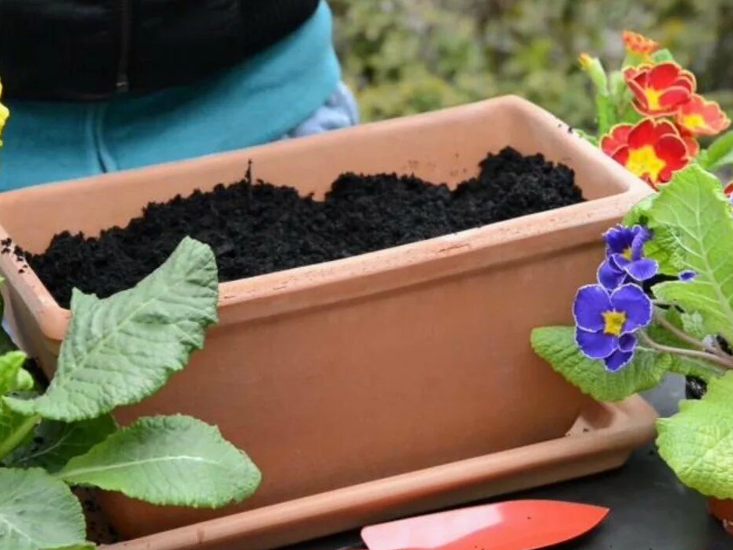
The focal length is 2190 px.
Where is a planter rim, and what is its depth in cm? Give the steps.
Position in the image: (356, 266)
Opposite edges: (5, 266), (652, 192)
Span in pixels = √((652 - 5)² + (266 - 192)²) = 651 px
Actual span ≈ 35.3 cm
Depth = focal length × actual span / span in pixels = 2190 × 35.3 / 651 = 118.8 cm
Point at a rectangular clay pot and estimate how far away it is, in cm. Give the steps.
Position in the image: (351, 314)
Opposite edges: (15, 337), (591, 278)
Span in pixels = √((591 - 15)² + (337 - 278)²) = 579 px
Actual span ≈ 32.1 cm
Depth = focal length × actual span / span in pixels = 2190 × 32.1 / 579 = 121.4 cm
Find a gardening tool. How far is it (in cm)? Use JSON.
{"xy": [416, 547], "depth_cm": 118.8}
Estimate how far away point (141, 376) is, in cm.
108.9
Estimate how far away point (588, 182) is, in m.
1.281
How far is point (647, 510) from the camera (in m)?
1.233
